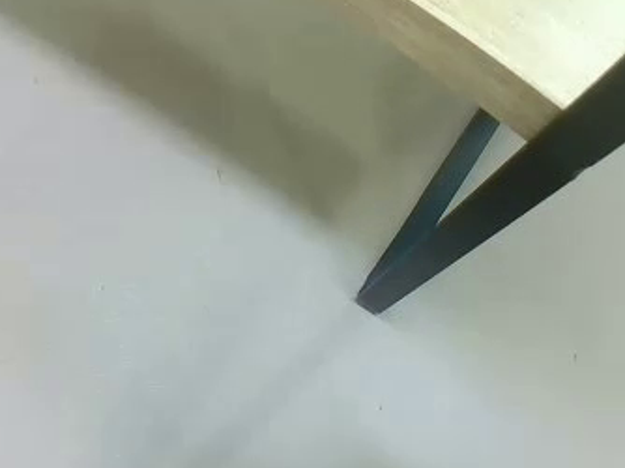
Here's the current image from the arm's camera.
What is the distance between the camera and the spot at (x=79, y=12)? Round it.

0.28 m

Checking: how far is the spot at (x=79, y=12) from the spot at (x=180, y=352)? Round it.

0.16 m

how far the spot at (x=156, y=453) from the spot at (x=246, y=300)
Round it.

0.07 m

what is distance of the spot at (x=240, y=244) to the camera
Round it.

0.26 m

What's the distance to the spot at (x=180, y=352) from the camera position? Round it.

0.25 m

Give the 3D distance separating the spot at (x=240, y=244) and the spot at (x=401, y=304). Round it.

0.07 m

